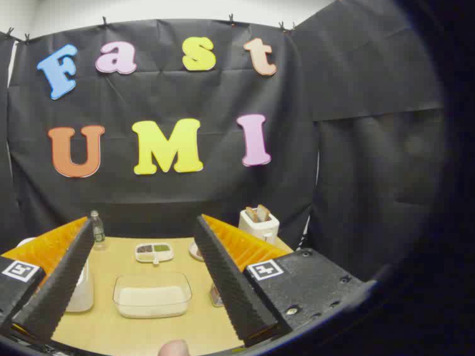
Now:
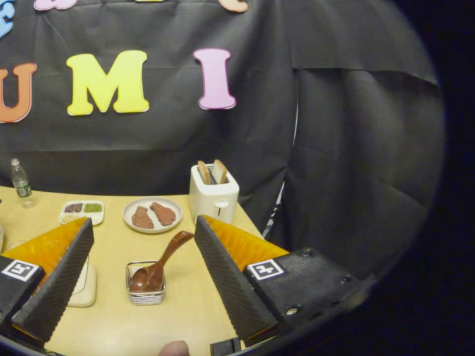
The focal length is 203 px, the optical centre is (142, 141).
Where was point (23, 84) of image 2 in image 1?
[91, 145]
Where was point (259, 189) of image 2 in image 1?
[290, 222]
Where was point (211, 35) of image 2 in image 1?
[250, 99]
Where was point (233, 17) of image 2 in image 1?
[265, 81]
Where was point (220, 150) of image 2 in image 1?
[259, 196]
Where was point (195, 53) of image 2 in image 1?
[238, 119]
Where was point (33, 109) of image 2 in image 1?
[101, 167]
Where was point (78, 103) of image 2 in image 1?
[143, 164]
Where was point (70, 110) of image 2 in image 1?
[136, 170]
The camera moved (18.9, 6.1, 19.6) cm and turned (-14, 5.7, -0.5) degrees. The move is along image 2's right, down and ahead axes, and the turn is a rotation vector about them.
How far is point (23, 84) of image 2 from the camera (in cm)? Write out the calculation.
In image 1: (91, 145)
Lens distortion: too large to triangulate
Depth ≈ 80.2 cm
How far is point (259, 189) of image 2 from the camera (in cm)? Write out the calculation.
In image 1: (290, 222)
Lens distortion: too large to triangulate
Depth ≈ 90.1 cm
